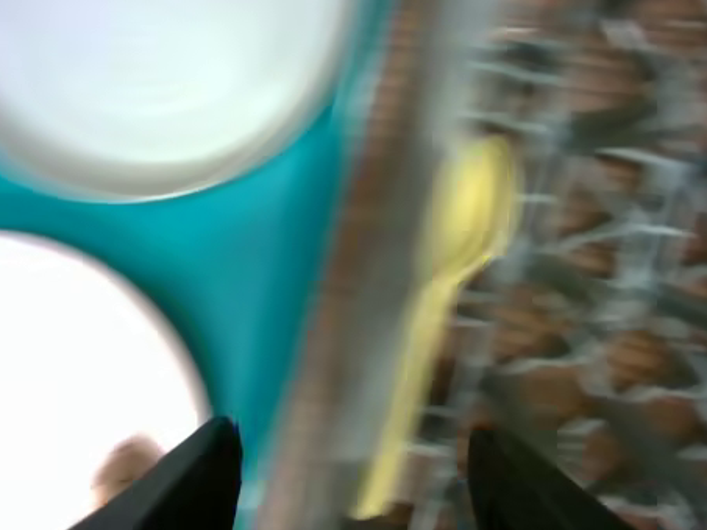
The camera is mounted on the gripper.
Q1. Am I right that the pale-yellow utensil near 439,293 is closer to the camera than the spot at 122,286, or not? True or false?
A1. True.

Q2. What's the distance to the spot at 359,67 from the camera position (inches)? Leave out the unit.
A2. 8.1

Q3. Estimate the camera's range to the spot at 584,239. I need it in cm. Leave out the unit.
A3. 20.7

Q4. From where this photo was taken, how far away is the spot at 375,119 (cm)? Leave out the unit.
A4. 21.1

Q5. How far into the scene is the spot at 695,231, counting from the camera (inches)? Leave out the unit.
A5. 8.1

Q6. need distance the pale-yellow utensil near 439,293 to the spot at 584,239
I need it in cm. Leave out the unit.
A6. 6.9

